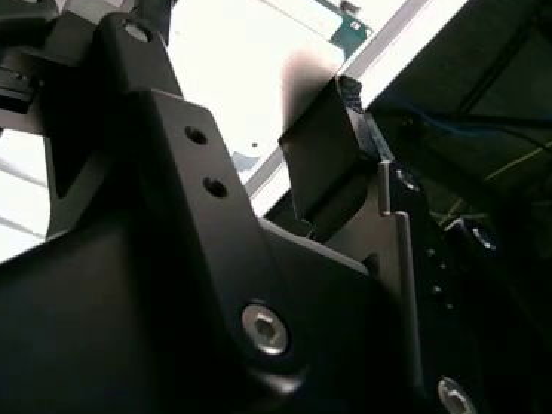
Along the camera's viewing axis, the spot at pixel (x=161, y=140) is 8.5 centimeters out.
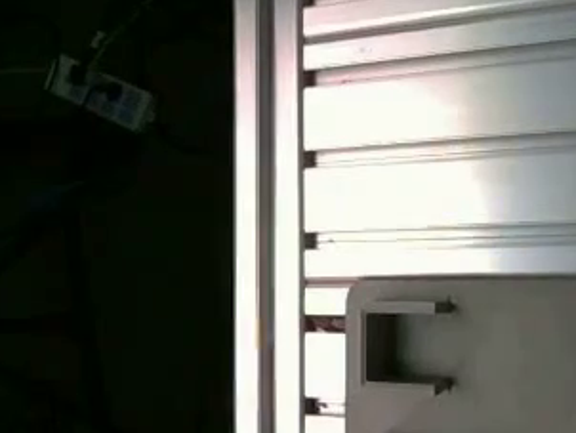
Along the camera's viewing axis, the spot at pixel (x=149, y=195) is 120.8 centimeters out.
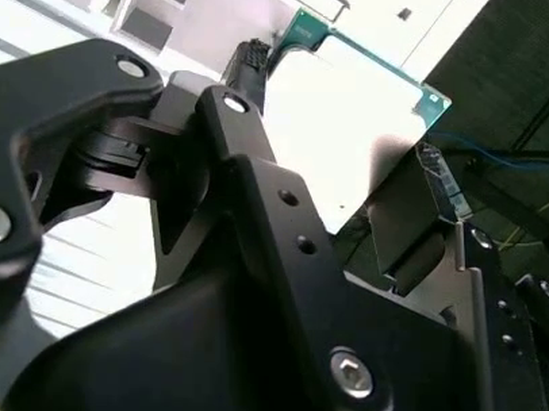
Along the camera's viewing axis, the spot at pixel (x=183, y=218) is 10.9 centimeters out.
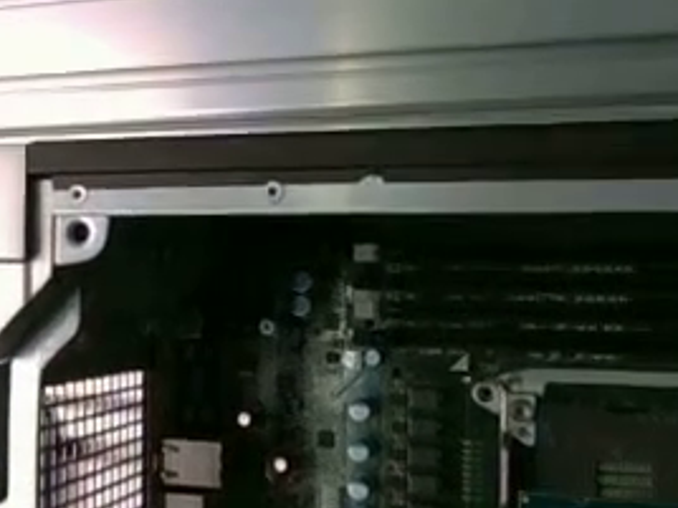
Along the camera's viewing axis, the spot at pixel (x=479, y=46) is 34.9 centimeters out.
